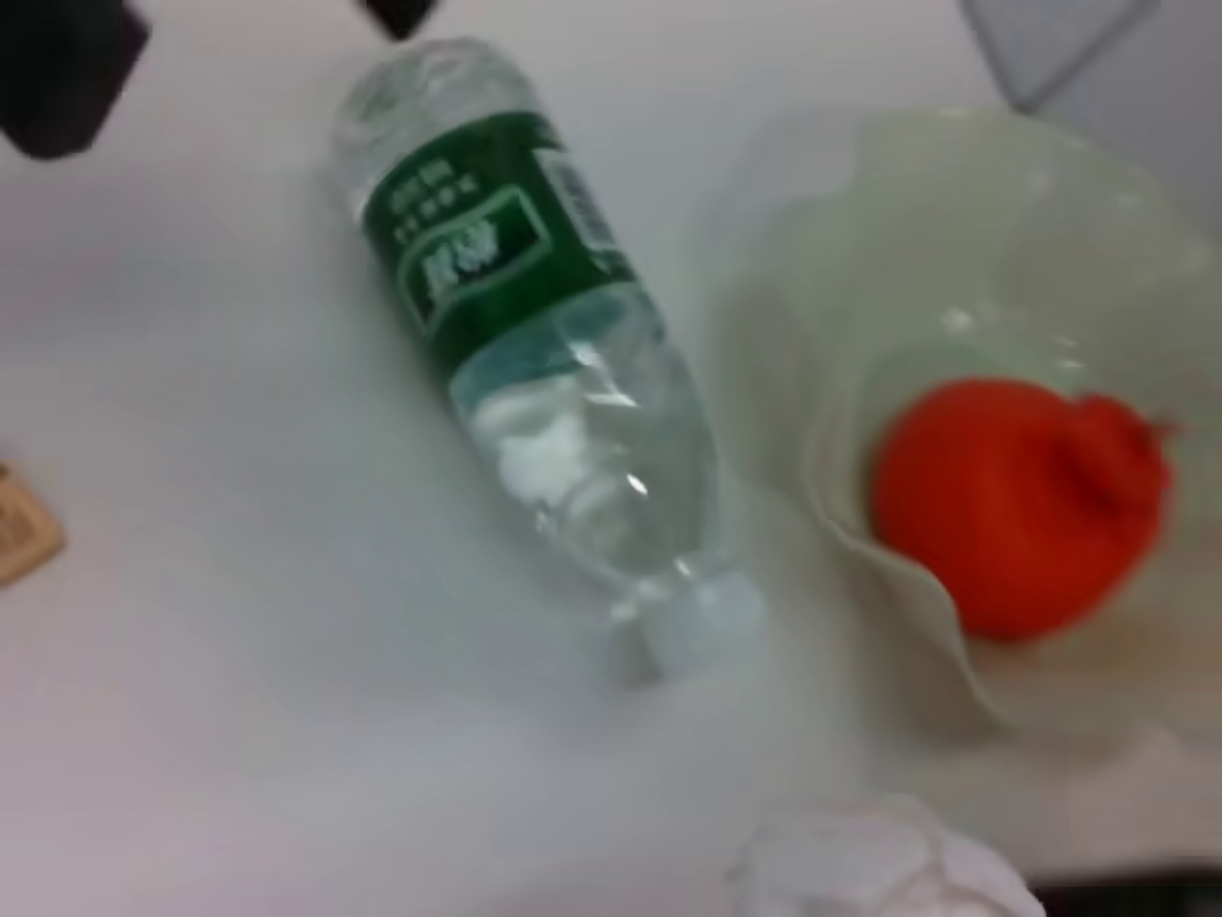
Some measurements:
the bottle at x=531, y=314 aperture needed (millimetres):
58
